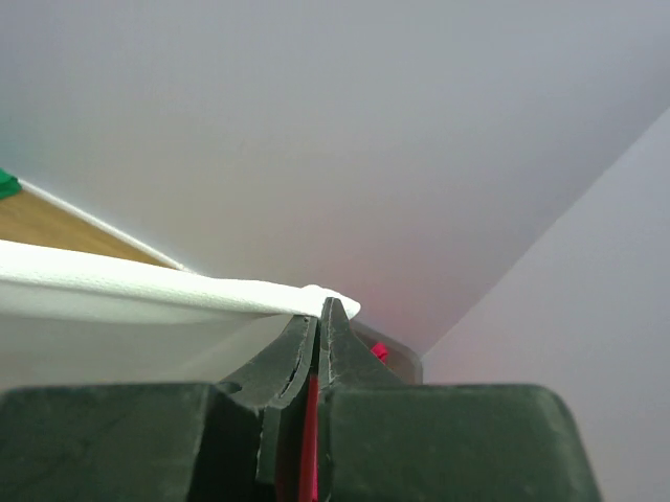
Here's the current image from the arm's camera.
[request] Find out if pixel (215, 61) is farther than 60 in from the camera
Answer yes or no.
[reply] No
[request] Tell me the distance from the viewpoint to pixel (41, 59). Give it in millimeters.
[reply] Approx. 693 mm
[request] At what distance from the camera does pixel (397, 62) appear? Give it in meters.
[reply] Approx. 0.616 m
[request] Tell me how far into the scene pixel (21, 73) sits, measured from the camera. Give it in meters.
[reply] Approx. 0.713 m
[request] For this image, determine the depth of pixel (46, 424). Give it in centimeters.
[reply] Approx. 3.2 cm
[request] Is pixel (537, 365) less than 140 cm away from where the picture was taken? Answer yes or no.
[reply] Yes
